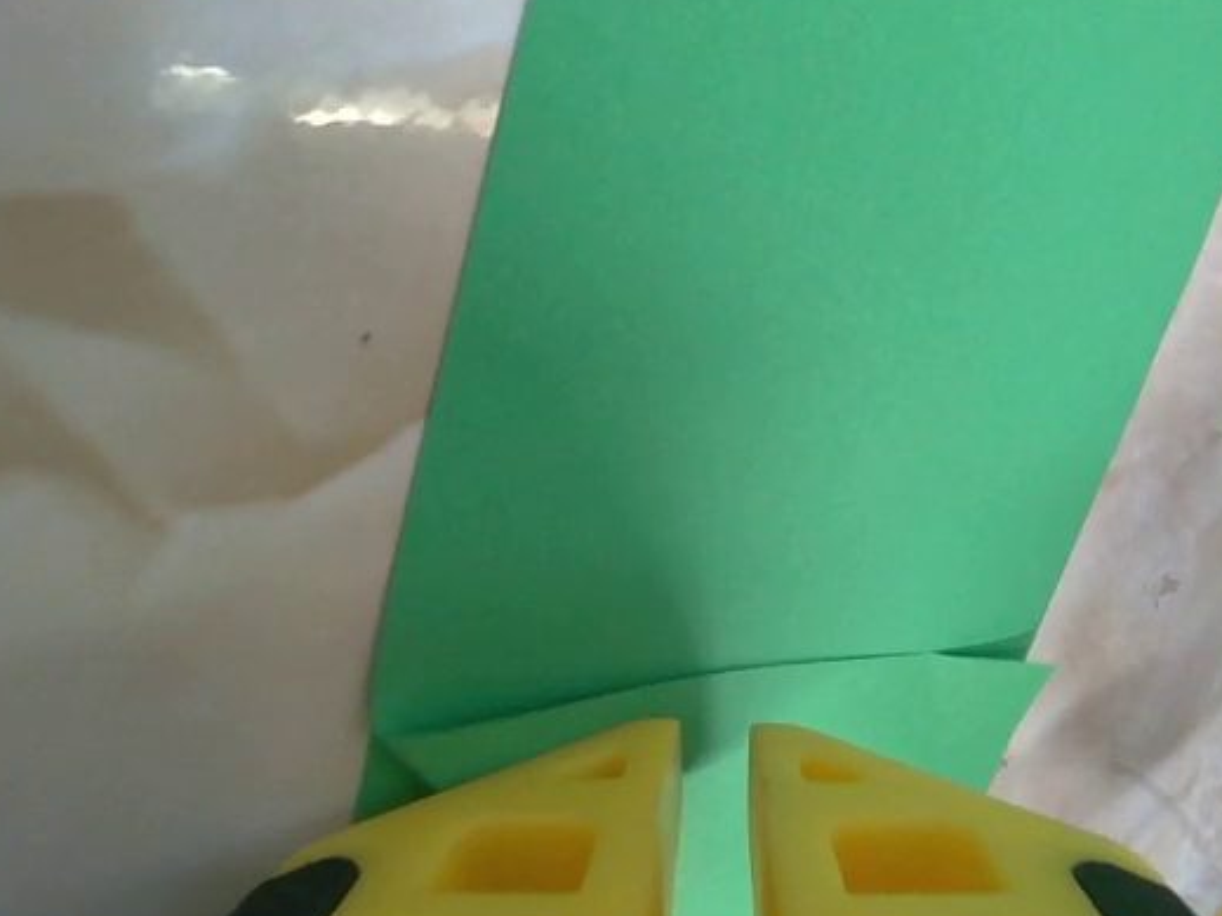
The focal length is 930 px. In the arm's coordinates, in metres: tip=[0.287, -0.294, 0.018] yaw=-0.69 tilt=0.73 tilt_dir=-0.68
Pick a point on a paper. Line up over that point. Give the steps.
Paper: at (931, 712)
Spot straight below the gripper: (697, 747)
Gap right in the image ≈ 0.040 m
Gap up in the image ≈ -0.017 m (measured in the arm's xy plane; from this camera angle, the point appears above the landing spot)
Image right, in the arm's axes = (cos(yaw), sin(yaw)) = (cos(-0.69), sin(-0.69)) = (0.771, -0.637)
Image up, in the arm's axes = (-sin(yaw), cos(yaw)) = (0.637, 0.771)
Move = gap right * image right + gap up * image up = 0.040 * (0.771, -0.637) + (-0.017) * (0.637, 0.771) = (0.020, -0.039) m
Goal = tip + move = (0.287, -0.294) + (0.020, -0.039) = (0.307, -0.333) m
Distance to move = sqrt(0.020^2 + (-0.039)^2) = 0.044 m
Lined up before the move (within 0.02 m)? 0.044 >= 0.02, so no
